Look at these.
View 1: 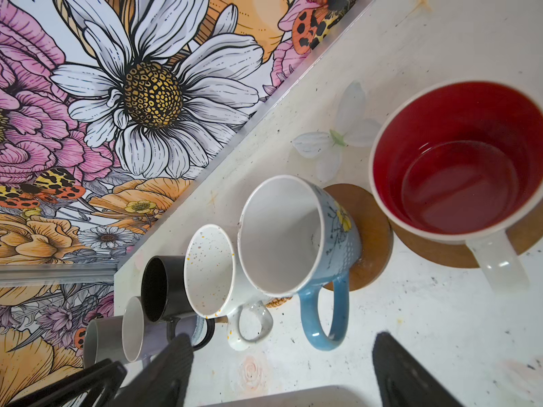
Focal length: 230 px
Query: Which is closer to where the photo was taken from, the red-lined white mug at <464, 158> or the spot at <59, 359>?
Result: It looks like the red-lined white mug at <464, 158> is nearer.
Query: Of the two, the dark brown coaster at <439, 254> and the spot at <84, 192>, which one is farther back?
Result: I think the spot at <84, 192>.
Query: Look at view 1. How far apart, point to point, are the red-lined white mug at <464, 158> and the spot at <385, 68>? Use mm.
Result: ~135 millimeters
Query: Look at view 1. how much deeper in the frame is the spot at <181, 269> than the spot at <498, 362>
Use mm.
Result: I'd say 154 millimeters.
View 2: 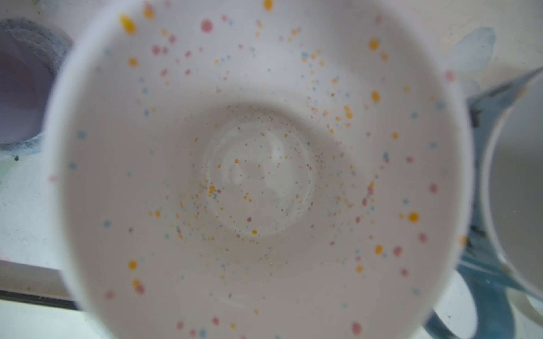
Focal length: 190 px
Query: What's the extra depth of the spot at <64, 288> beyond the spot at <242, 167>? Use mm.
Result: by 37 millimeters
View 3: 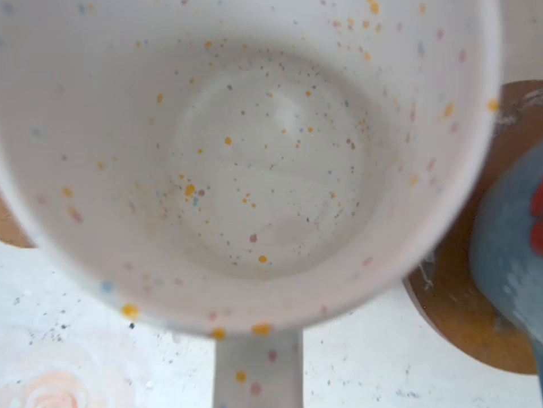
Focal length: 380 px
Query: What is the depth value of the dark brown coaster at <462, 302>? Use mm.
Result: Maybe 146 millimeters.
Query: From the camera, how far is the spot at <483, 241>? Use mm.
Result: It's 128 millimeters away.
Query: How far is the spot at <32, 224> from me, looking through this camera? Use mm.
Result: I'd say 65 millimeters.
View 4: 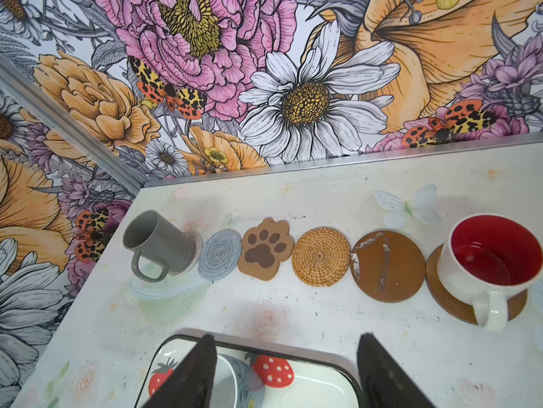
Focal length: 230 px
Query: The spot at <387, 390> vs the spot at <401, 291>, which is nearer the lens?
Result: Looks like the spot at <387, 390>.
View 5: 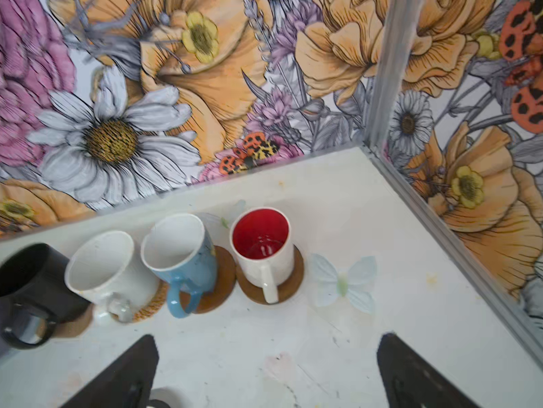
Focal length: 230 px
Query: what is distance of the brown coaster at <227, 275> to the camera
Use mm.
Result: Close to 359 millimeters.
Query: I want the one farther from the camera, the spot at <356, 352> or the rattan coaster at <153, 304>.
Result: The rattan coaster at <153, 304>.
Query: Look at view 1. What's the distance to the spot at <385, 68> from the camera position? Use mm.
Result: Estimated at 251 millimeters.
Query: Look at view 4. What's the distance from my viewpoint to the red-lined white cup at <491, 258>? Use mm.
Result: The camera is 282 millimeters from the red-lined white cup at <491, 258>.
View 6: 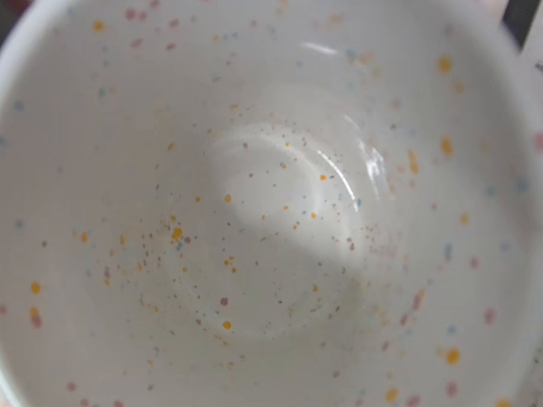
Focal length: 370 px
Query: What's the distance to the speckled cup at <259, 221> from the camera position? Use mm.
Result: 133 millimeters.
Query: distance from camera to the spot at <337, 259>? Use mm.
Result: Estimated at 130 millimeters.
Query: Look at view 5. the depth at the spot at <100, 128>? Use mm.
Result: Somewhere near 437 millimeters.
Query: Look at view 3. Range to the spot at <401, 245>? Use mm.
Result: Roughly 63 millimeters.
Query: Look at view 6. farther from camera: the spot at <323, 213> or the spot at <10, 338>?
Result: The farther one is the spot at <323, 213>.
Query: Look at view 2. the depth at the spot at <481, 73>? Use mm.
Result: Roughly 184 millimeters from the viewpoint.
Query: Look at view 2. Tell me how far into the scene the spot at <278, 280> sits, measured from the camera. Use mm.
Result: Its depth is about 87 millimeters.
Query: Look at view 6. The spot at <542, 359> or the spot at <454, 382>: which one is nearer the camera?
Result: Pretty sure it's the spot at <454, 382>.
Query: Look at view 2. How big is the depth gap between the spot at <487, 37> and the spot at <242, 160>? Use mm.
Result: That's about 55 millimeters.
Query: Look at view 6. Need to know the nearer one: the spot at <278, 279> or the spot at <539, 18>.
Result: It's the spot at <278, 279>.
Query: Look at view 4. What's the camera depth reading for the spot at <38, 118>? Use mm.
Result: Looks like 625 millimeters.
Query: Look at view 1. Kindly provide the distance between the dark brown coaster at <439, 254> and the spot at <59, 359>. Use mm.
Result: Looks like 879 millimeters.
